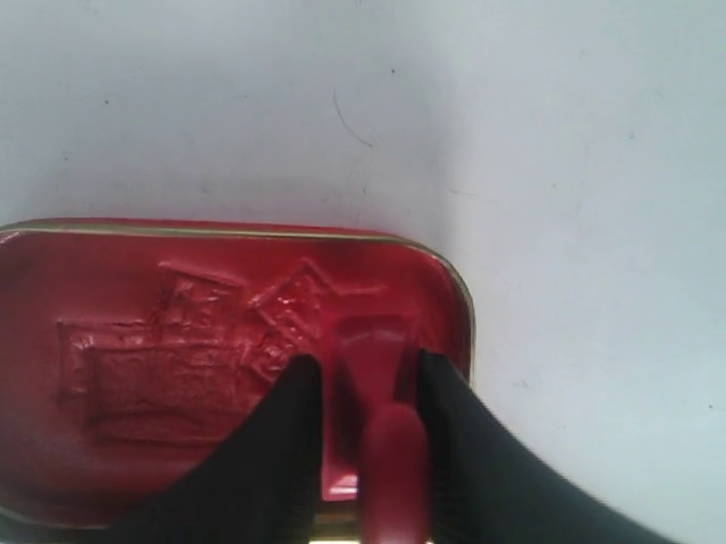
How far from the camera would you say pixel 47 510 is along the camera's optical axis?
0.15m

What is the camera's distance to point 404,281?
160mm

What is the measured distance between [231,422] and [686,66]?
16.8 cm

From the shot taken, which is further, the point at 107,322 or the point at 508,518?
the point at 107,322

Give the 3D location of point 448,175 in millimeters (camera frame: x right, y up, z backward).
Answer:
(25, 21, -160)

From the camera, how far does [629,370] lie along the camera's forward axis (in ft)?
0.59

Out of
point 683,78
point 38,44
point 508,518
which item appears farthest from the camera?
point 683,78

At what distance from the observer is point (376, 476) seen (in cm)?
9.2

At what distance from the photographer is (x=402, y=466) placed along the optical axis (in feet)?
0.30

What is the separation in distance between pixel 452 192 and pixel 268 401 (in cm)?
9.0

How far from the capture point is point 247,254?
0.15 meters

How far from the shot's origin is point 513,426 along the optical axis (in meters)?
0.18

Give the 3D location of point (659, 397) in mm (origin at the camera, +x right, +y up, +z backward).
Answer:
(96, -48, -181)

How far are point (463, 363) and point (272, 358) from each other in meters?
0.06

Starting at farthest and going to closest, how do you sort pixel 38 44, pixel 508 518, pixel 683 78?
pixel 683 78 > pixel 38 44 > pixel 508 518

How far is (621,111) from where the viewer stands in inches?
6.60

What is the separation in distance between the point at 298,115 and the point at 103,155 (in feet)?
0.17

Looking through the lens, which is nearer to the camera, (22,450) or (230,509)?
(230,509)

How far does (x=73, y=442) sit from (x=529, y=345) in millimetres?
134

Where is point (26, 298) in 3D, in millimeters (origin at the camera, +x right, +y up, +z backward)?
(-88, -14, -148)

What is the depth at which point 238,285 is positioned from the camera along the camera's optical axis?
0.15m

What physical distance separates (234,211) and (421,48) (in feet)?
0.23
